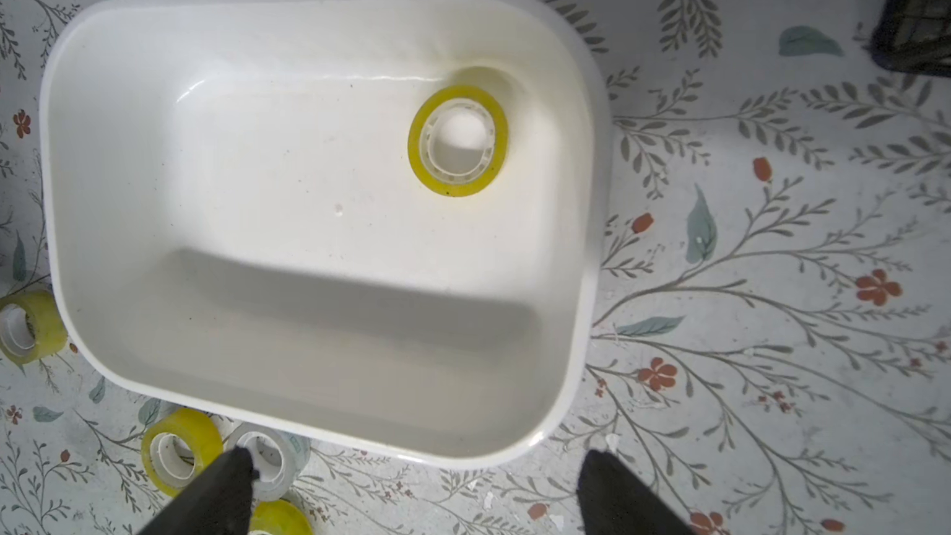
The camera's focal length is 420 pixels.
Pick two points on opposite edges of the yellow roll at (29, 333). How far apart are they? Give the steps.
Physical size ≈ 4.3 cm
Opposite edges: (16, 294), (38, 358)
Size in the image = √((38 - 16)² + (358 - 294)²) = 68 px
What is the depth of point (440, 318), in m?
0.220
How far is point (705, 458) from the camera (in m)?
0.200
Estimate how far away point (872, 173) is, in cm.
16.9
